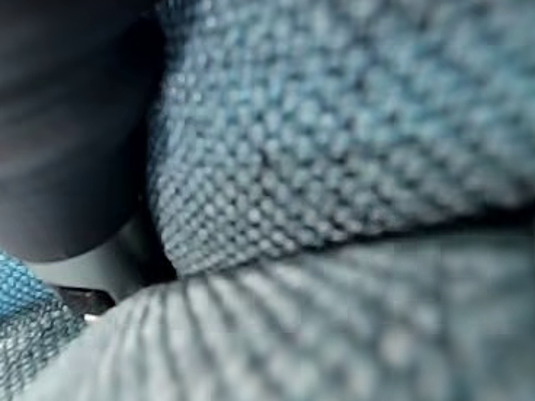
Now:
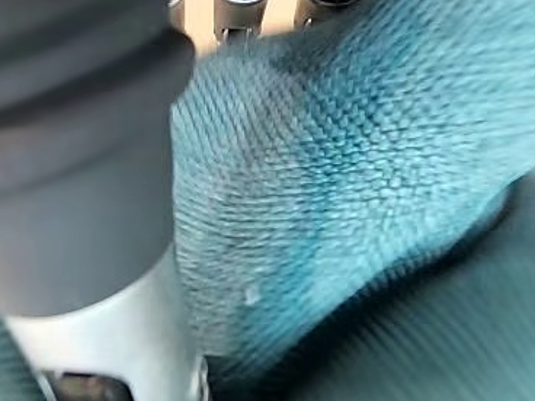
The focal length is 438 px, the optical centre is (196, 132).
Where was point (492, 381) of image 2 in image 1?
out of view
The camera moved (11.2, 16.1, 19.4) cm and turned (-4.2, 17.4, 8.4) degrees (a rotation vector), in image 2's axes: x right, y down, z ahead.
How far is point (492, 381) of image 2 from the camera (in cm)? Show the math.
In image 1: out of view, so can't triangulate
Depth by eye ≈ 7.9 cm
